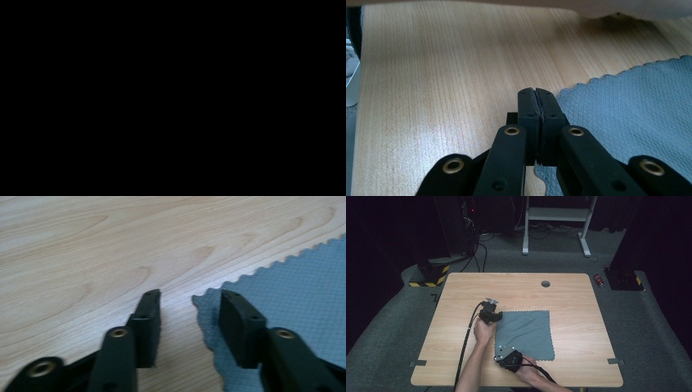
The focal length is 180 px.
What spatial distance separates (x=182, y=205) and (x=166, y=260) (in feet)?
0.194

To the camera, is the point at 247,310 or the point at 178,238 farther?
the point at 178,238

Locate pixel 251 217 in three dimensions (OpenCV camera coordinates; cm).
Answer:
(6.7, -6.4, 14.7)

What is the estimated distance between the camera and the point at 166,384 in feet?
0.315

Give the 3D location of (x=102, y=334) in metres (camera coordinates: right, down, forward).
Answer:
(-0.042, 0.025, 0.107)

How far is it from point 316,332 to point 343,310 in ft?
0.086

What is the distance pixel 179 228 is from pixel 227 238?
0.125 ft

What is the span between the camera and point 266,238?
5.44 inches

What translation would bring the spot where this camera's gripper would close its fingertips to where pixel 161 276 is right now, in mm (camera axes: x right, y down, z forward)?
(-18, -19, 12)

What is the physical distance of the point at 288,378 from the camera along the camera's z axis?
5.0cm

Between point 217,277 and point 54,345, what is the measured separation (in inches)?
4.41

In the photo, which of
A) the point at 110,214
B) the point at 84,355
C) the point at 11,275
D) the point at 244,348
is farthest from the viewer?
the point at 110,214

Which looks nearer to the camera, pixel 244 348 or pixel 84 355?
pixel 244 348

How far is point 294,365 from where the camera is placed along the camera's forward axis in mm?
52

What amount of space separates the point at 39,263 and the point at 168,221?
0.103 meters

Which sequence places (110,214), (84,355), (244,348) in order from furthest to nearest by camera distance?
(110,214), (84,355), (244,348)

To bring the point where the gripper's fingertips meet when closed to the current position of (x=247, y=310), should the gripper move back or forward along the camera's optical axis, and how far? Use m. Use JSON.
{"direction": "back", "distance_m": 0.038}

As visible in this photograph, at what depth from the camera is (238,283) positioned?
0.121 meters

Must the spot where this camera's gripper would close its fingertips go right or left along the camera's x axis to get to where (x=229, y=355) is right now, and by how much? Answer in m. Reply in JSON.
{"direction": "right", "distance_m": 0.021}

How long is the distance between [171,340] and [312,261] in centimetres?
11.8

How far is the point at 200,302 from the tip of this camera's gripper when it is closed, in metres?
0.008

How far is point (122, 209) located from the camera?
0.152 metres

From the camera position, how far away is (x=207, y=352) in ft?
0.338

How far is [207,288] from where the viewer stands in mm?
120

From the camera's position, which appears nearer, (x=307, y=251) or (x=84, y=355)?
(x=84, y=355)

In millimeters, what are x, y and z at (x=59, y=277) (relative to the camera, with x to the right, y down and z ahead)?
(-80, -12, 124)

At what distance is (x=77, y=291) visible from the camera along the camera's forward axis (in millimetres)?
119
